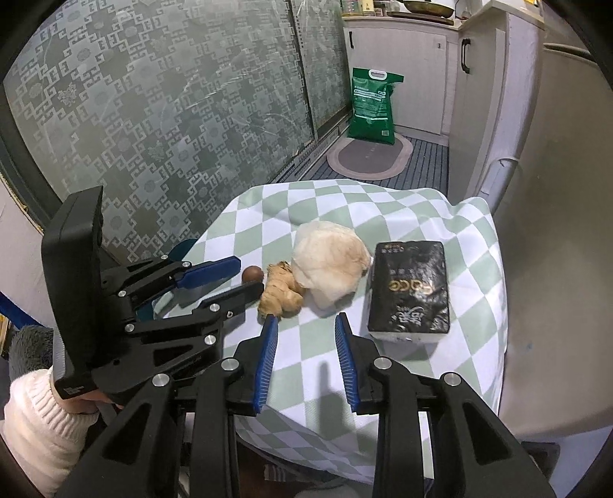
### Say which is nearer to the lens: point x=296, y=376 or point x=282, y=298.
point x=296, y=376

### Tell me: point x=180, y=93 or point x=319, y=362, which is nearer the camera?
point x=319, y=362

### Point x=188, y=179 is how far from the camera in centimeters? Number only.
50.6

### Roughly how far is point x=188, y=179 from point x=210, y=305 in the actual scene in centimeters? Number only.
48.1

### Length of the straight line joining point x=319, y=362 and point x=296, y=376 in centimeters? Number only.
1.8

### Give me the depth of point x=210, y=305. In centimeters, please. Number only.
14.8

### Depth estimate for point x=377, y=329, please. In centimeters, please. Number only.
13.9

